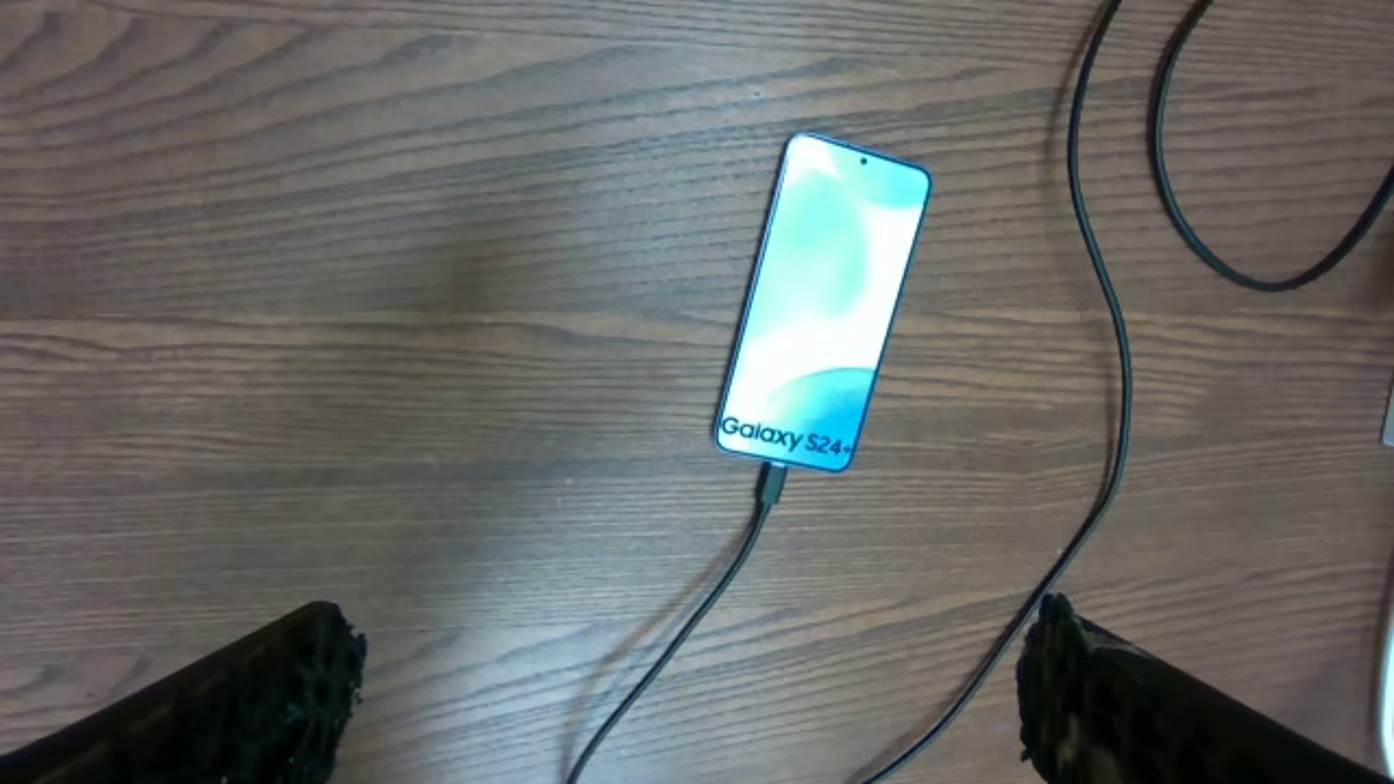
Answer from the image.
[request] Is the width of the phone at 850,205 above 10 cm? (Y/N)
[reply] N
